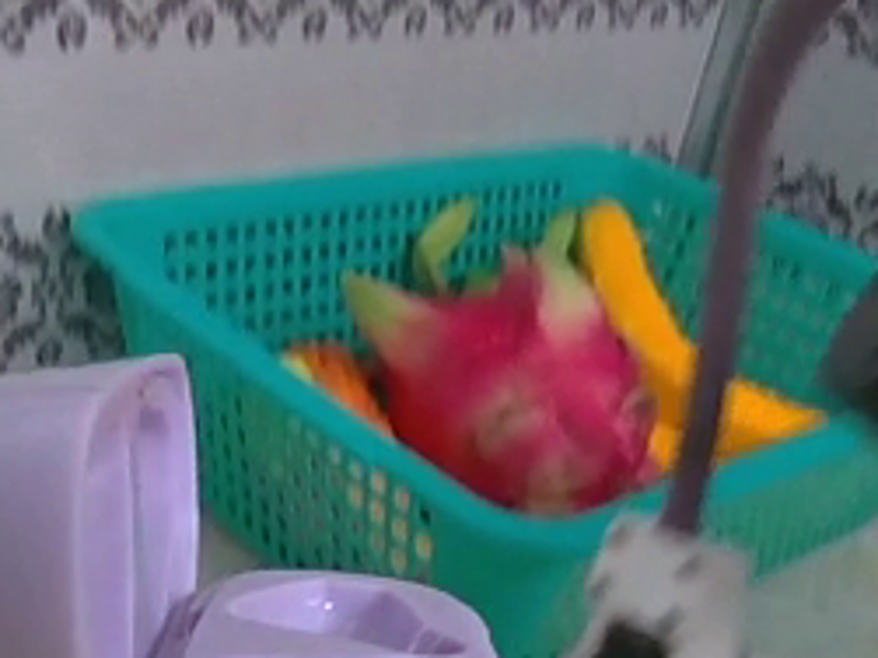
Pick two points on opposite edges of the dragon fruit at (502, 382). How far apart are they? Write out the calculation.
True size ≈ 9.2 cm
Edge pixels: (391, 419), (620, 343)
Size in the image = √((620 - 391)² + (419 - 343)²) = 241 px
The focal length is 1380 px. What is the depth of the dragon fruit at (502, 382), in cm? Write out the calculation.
Distance from the camera = focal length · true size / size in the image = 1380 · 9.2 / 241 = 52.7 cm
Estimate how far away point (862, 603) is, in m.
0.579
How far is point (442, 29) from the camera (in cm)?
63.4
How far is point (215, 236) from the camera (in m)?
0.581
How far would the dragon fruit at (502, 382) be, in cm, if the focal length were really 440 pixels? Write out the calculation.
Distance from the camera = focal length · true size / size in the image = 440 · 9.2 / 241 = 16.8 cm
